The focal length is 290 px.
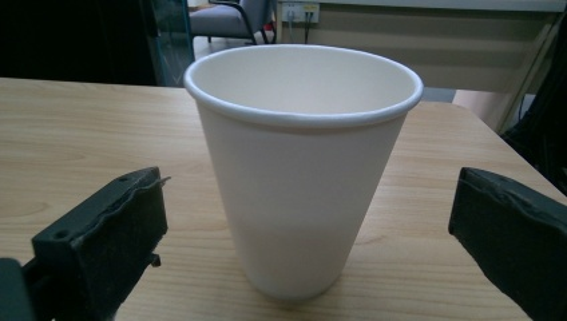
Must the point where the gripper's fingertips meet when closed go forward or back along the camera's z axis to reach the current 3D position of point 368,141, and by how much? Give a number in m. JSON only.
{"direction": "back", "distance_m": 0.026}

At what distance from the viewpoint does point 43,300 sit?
0.161ft

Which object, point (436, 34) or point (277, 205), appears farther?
point (436, 34)

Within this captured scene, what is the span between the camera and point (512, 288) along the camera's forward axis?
68 mm

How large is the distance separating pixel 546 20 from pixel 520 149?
59.6 centimetres

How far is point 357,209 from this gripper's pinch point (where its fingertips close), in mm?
24

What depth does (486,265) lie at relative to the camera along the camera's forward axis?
7.5cm

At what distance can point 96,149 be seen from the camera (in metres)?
0.267

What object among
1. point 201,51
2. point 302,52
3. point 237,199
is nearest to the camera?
point 237,199

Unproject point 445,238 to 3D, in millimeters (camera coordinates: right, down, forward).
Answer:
(105, 51, 186)

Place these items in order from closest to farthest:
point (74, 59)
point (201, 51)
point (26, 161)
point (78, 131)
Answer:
point (26, 161) < point (78, 131) < point (74, 59) < point (201, 51)

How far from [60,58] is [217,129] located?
1533 mm

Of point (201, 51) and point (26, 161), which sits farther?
point (201, 51)

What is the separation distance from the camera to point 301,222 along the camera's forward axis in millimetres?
107

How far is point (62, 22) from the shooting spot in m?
1.163

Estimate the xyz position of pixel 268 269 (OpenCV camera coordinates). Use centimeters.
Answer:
(-0.7, 5.1, 13.4)

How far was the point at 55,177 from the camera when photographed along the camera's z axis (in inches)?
9.11

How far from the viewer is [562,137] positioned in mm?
1069

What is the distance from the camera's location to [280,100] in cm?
15.4

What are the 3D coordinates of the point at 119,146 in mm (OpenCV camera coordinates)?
(-154, -13, 273)

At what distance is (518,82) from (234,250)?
5.749 feet

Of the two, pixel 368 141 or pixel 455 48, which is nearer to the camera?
pixel 368 141

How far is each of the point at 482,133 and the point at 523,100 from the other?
59.87 inches

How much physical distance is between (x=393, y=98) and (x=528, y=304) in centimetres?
7.8

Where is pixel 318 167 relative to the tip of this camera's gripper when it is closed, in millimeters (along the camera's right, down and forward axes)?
(2, -4, -23)

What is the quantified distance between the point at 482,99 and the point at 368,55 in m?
1.926

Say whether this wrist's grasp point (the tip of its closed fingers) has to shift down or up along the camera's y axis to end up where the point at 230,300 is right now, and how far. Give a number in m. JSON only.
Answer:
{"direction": "down", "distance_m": 0.065}
